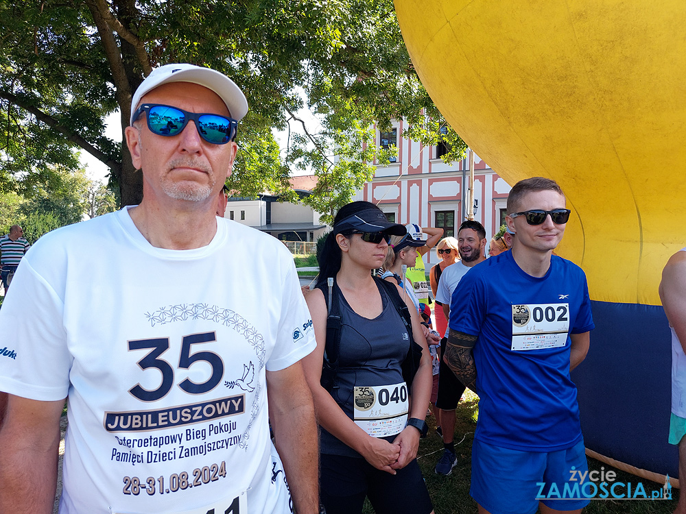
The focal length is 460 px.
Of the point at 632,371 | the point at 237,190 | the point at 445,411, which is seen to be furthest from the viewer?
the point at 237,190

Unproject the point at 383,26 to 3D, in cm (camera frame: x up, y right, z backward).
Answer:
(398, 70, -801)

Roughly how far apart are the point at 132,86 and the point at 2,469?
7.41 meters

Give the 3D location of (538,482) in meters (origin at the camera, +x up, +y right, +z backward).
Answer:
(-1.09, 0.95, -2.26)

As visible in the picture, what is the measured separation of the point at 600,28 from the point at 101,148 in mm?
7963

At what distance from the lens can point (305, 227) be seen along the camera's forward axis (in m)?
50.0

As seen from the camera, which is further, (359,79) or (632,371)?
(359,79)

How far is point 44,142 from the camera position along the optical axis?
10.2 m

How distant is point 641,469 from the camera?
10.5 feet

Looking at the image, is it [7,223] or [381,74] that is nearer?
[381,74]

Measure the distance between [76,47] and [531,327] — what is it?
888 centimetres

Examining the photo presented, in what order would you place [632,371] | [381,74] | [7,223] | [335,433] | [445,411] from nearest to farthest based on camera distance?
1. [335,433]
2. [632,371]
3. [445,411]
4. [381,74]
5. [7,223]

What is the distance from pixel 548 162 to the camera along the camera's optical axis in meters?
3.38

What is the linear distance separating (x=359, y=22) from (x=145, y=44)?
3258mm

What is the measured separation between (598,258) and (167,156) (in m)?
3.15

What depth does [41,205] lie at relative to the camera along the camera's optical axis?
49.5 m

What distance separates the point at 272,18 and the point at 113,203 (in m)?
61.7

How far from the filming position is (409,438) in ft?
7.68

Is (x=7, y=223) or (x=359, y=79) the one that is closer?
(x=359, y=79)

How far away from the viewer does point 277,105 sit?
28.2ft

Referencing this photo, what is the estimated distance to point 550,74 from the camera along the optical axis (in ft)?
9.51

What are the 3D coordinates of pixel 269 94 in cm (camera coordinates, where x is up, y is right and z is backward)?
(288, -129, -822)

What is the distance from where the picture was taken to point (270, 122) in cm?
870
